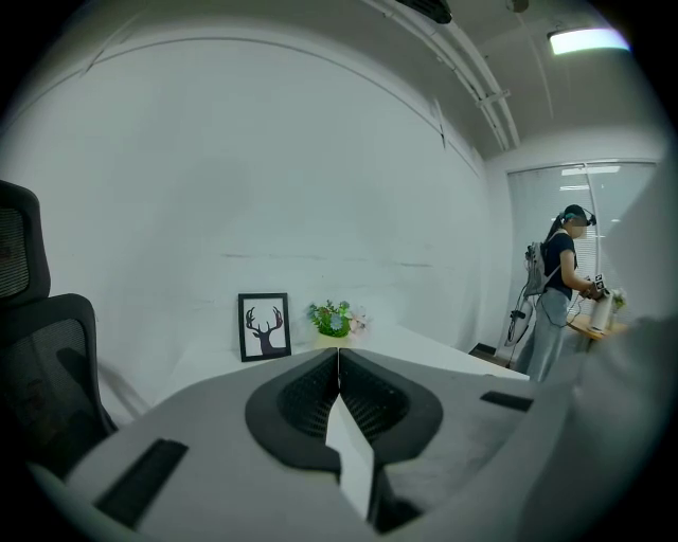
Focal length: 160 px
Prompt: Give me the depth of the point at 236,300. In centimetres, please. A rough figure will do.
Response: It's 45 centimetres away.

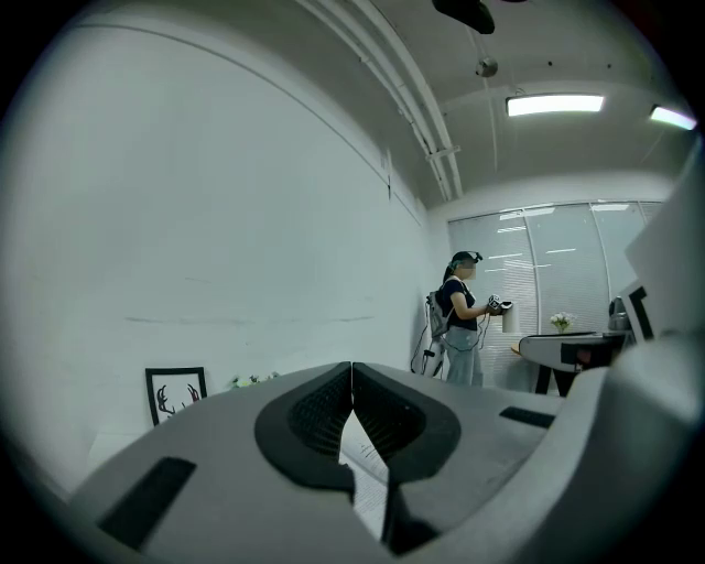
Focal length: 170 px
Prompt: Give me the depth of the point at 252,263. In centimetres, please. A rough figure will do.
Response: It's 47 centimetres away.

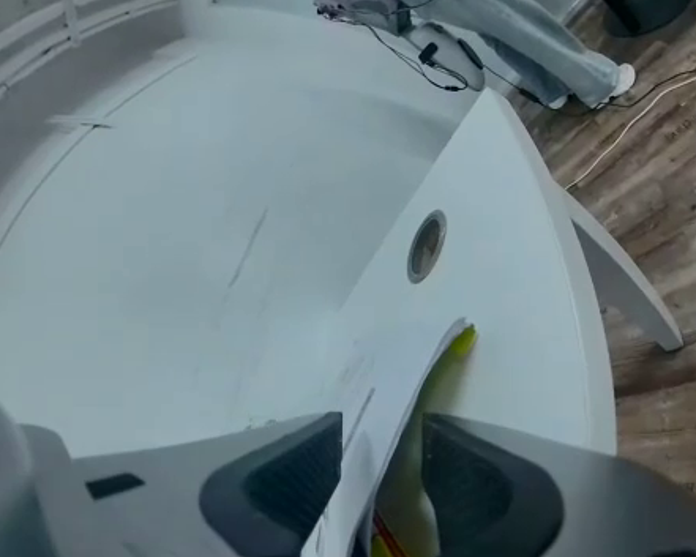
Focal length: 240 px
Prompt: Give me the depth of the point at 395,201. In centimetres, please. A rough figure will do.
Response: It's 94 centimetres away.

